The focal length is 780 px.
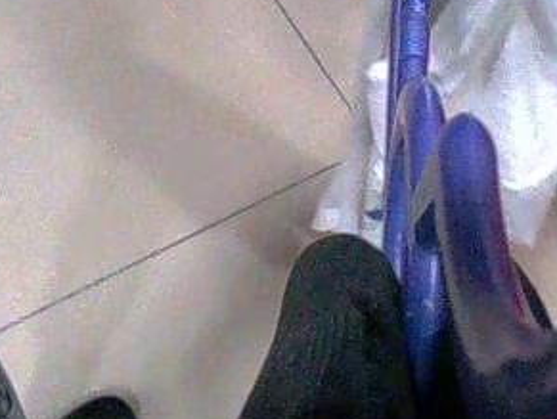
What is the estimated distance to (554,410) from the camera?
60mm

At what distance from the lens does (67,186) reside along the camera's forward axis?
84.2cm

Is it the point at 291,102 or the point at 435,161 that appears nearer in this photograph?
the point at 435,161

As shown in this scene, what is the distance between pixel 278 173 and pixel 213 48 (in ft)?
0.584

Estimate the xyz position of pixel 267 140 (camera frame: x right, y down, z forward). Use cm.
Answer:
(-1.2, -7.6, 86.3)

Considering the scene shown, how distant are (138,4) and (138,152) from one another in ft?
0.647

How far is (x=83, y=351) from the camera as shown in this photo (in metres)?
0.776

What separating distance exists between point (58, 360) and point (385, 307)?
2.466 feet

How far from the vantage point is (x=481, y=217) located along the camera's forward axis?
0.232ft

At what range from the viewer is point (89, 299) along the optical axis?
31.26 inches

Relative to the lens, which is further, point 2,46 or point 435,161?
point 2,46

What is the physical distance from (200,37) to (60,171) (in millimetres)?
226

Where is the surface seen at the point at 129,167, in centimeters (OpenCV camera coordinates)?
(-16.1, -4.4, 85.1)

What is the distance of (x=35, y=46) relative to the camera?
913mm

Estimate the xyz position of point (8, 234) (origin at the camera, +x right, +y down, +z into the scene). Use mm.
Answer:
(-279, 27, 822)

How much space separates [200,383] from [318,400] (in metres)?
0.715

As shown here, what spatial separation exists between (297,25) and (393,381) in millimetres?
891

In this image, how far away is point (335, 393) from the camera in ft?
0.209

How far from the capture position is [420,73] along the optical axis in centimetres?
12.4

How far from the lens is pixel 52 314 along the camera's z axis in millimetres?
791
